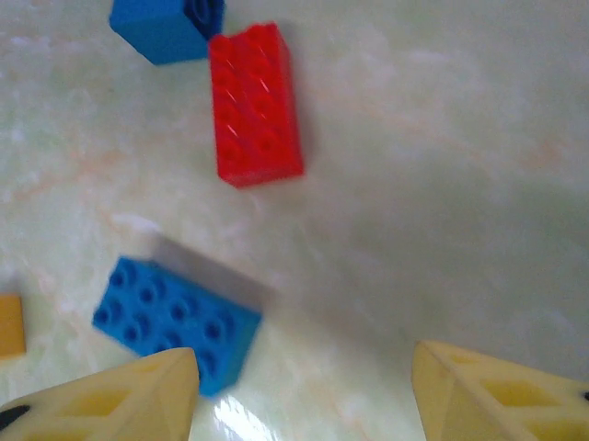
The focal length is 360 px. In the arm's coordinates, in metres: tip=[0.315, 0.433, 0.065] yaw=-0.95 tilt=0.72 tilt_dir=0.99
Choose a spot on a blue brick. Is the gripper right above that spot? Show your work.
Blue brick: at (175, 322)
Going straight down, the gripper lands at: (340, 342)
Error right in the image: about -0.057 m
Error up in the image: about 0.009 m
Image right, in the arm's axes = (cos(yaw), sin(yaw)) = (cos(-0.95), sin(-0.95)) = (0.582, -0.813)
Image up, in the arm's axes = (-sin(yaw), cos(yaw)) = (0.813, 0.582)
Move = error right * image right + error up * image up = -0.057 * (0.582, -0.813) + 0.009 * (0.813, 0.582) = (-0.026, 0.052) m
Goal = tip + move = (0.315, 0.433) + (-0.026, 0.052) = (0.289, 0.485) m
Distance to move = sqrt((-0.026)^2 + 0.052^2) = 0.058 m
Lined up (within 0.02 m)? 0.058 >= 0.02, so no
